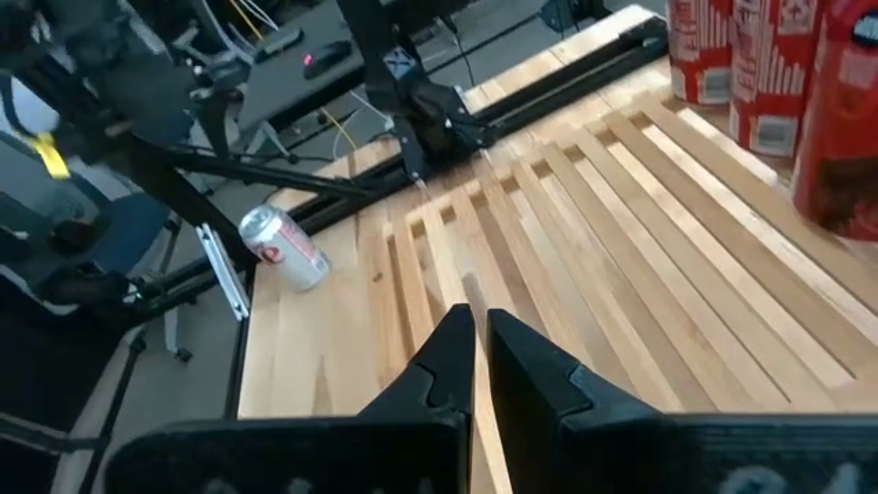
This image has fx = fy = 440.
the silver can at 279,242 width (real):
0.061 m.
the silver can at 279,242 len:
0.131 m.
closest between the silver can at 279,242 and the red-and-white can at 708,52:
The red-and-white can.
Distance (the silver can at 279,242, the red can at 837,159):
0.544 m.
